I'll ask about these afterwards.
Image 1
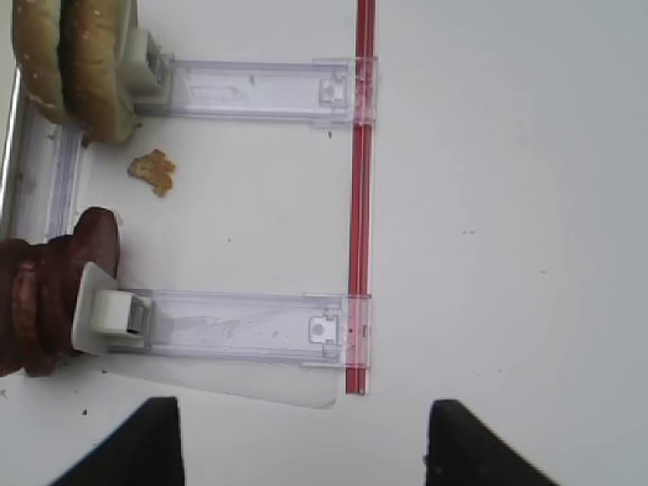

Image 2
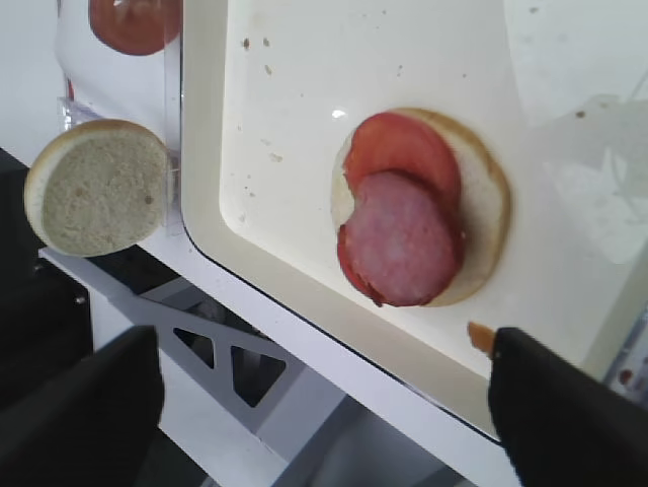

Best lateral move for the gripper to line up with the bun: left.
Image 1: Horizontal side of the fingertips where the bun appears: left
